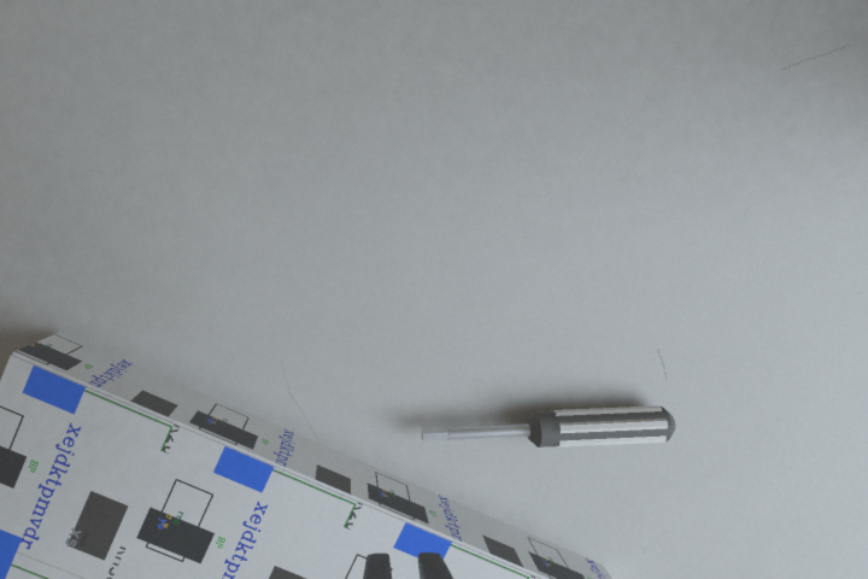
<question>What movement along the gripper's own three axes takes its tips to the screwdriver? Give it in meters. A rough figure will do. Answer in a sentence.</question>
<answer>The fingertips need to go 0.07m right, 0.01m up and 0.07m forward.</answer>
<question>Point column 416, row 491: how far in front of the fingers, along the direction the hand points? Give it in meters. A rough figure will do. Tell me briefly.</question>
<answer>Approx. 0.08m.</answer>
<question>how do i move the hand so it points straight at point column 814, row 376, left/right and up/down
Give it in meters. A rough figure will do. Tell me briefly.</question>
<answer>0.17m right and 0.02m up, then it's aligned.</answer>
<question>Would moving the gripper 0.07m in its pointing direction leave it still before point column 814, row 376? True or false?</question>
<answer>true</answer>
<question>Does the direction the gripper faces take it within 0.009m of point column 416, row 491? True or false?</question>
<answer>false</answer>
